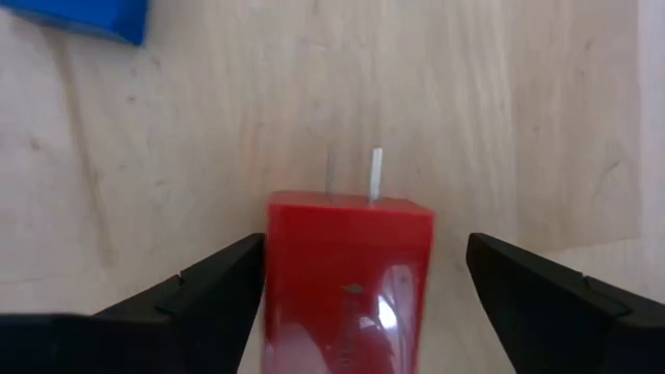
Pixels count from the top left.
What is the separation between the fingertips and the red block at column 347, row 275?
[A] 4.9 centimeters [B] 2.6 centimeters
B

